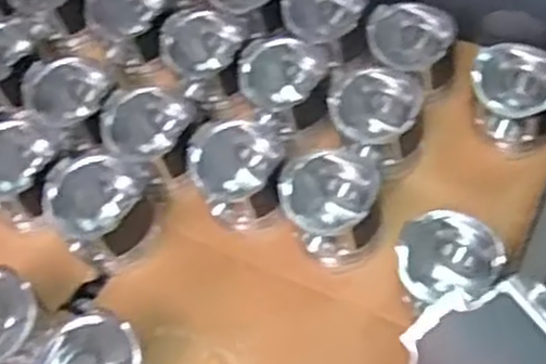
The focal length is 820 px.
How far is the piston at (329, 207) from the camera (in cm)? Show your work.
Endpoints: (329, 149), (329, 267)
Physical size: about 10.5 cm
Apparent size = 267 - 149 = 118 px
Distance from the camera = focal length * physical size / apparent size = 820 * 10.5 / 118 = 73.0 cm
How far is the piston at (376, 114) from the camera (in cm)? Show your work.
Endpoints: (384, 67), (384, 177)
Physical size: about 10.5 cm
Apparent size = 177 - 67 = 110 px
Distance from the camera = focal length * physical size / apparent size = 820 * 10.5 / 110 = 78.3 cm
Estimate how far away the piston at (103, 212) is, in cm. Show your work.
Endpoints: (41, 203), (165, 203)
Physical size: about 11.2 cm
Apparent size = 165 - 41 = 124 px
Distance from the camera = focal length * physical size / apparent size = 820 * 11.2 / 124 = 74.1 cm
